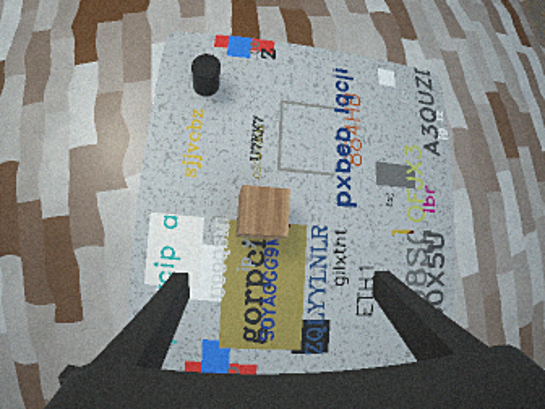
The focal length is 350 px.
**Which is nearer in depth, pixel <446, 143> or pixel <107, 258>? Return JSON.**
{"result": "pixel <107, 258>"}

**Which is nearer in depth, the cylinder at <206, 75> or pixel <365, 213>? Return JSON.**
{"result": "cylinder at <206, 75>"}

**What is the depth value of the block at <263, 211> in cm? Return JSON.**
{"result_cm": 31.8}

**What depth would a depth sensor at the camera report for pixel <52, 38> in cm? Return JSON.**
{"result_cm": 35.2}

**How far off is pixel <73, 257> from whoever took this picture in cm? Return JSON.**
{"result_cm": 32.2}

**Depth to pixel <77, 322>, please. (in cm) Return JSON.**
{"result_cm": 31.2}

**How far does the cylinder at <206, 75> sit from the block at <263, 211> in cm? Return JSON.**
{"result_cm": 14.8}

